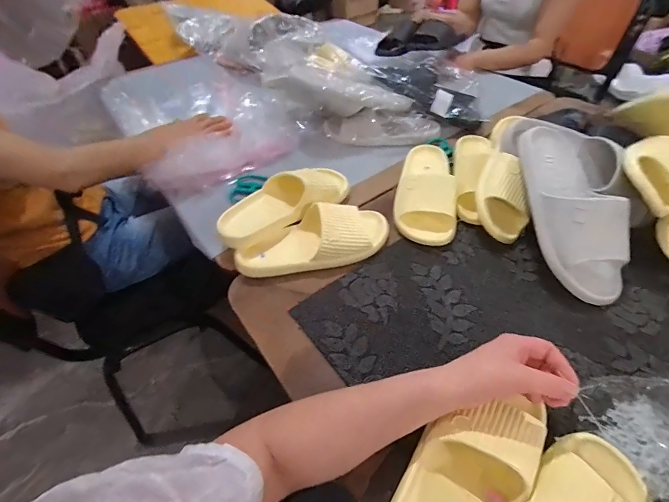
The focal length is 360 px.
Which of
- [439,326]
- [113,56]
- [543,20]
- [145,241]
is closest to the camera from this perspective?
[439,326]

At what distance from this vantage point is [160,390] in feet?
3.962

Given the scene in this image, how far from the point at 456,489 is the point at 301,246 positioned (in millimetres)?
369

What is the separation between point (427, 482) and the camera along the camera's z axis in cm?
36.7

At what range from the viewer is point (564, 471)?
33.4 cm

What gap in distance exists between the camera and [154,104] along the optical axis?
89.2 cm

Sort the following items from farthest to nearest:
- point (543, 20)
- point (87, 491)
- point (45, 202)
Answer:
1. point (543, 20)
2. point (45, 202)
3. point (87, 491)

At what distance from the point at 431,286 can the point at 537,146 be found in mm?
278

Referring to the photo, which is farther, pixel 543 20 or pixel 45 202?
pixel 543 20

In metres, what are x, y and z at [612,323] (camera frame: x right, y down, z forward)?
(0.393, 0.102, 0.494)

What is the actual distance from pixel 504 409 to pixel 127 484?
1.128 ft

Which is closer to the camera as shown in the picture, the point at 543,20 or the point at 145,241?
the point at 145,241

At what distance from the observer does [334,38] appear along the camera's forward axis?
112.5 centimetres

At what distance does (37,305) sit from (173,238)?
291 millimetres

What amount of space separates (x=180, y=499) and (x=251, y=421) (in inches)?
4.89

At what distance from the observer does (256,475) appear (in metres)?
0.327

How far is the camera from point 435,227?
0.595 meters

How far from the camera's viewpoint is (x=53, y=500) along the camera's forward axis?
22.9 centimetres

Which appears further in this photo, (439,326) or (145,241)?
(145,241)

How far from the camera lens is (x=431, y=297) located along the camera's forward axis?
20.84 inches

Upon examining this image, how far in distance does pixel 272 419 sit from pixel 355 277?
243 millimetres

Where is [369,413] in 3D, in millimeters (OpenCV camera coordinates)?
(37, 170, 376)

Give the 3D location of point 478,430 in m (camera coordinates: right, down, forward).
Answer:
(0.144, 0.178, 0.353)
